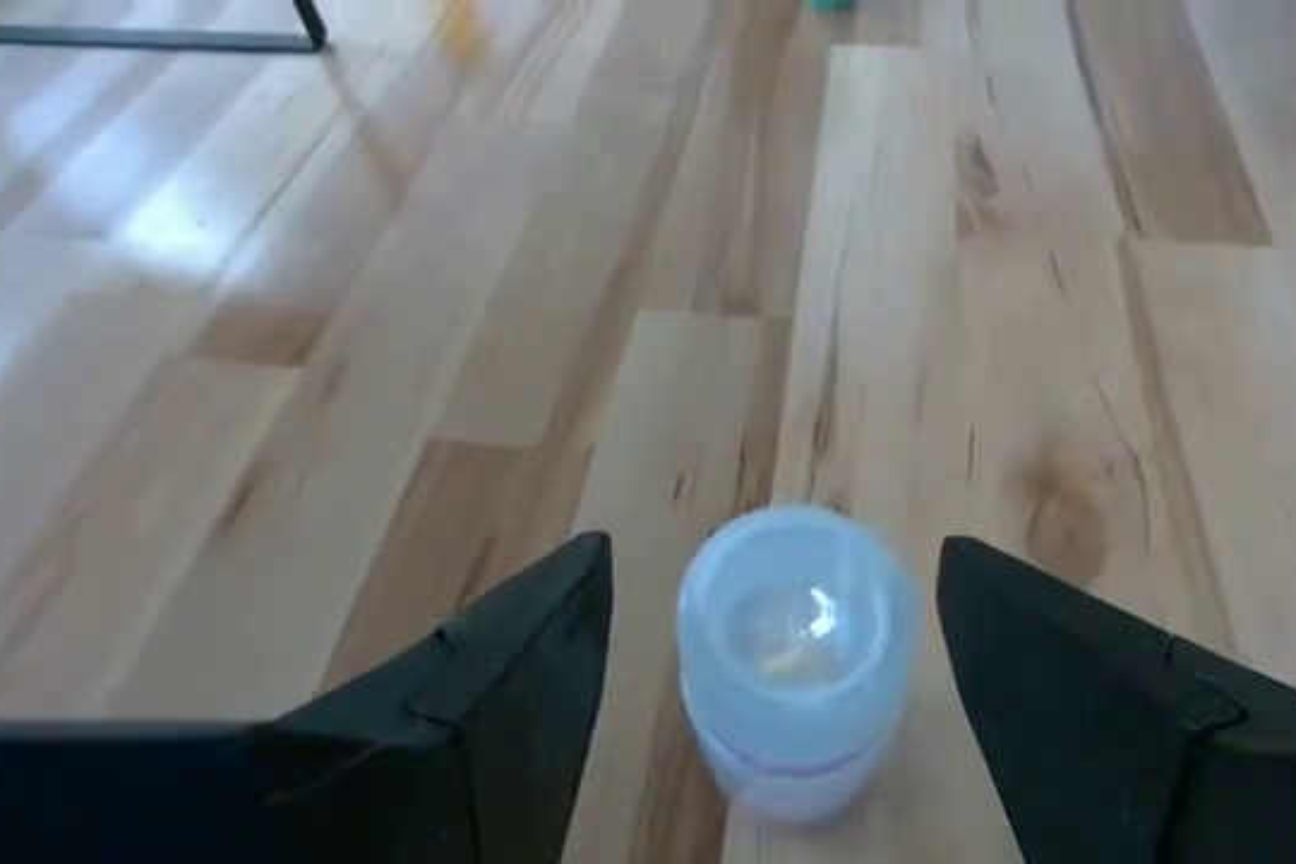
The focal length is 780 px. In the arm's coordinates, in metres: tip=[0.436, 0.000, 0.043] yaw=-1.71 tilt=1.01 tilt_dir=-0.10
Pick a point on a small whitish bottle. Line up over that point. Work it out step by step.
Small whitish bottle: at (793, 646)
Going straight down, the gripper lands at: (793, 574)
Gap right in the image ≈ 0.000 m
Gap up in the image ≈ -0.012 m
Image right, in the arm's axes = (cos(yaw), sin(yaw)) = (cos(-1.71), sin(-1.71)) = (-0.139, -0.990)
Image up, in the arm's axes = (-sin(yaw), cos(yaw)) = (0.990, -0.139)
Move = gap right * image right + gap up * image up = 0.000 * (-0.139, -0.990) + (-0.012) * (0.990, -0.139) = (-0.012, 0.002) m
Goal = tip + move = (0.436, 0.000) + (-0.012, 0.002) = (0.424, 0.002) m
Length of the move = sqrt((-0.012)^2 + 0.002^2) = 0.012 m
Lined up before the move (within 0.02 m)? 0.012 < 0.02, so yes
